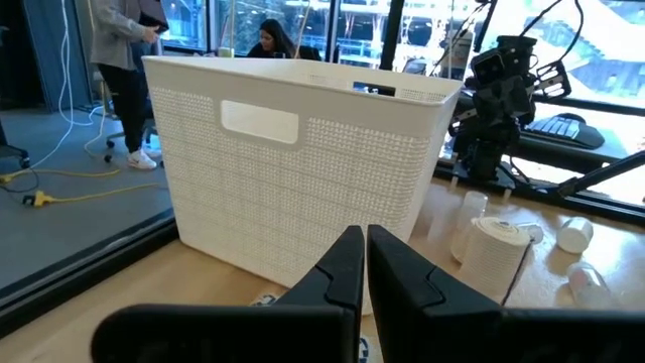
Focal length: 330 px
side shift to align with the basket near (301, 160): left 2.9 cm
